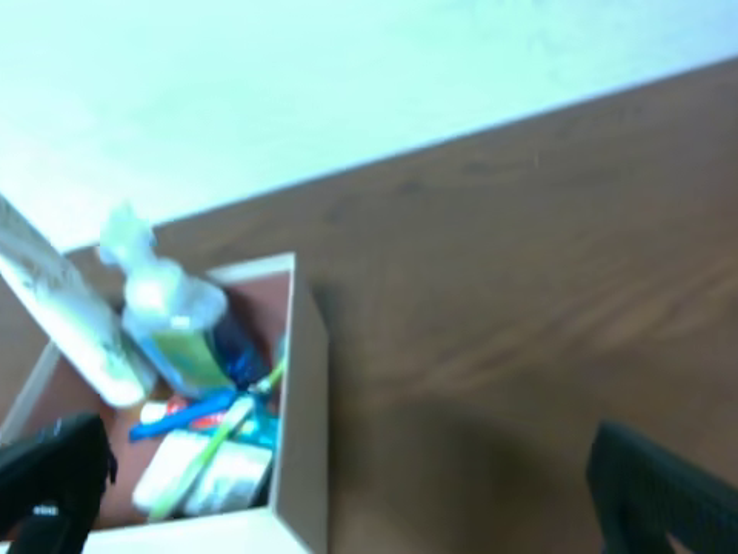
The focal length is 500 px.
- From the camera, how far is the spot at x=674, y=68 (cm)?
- Its depth is about 60.3cm.
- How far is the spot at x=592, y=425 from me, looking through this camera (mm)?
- Depth: 321mm.
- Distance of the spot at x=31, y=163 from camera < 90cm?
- yes
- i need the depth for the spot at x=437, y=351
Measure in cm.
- About 38.9cm.
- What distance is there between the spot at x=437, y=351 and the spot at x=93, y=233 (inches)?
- The distance is about 18.6in.
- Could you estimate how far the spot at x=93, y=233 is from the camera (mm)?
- I'd estimate 611mm.
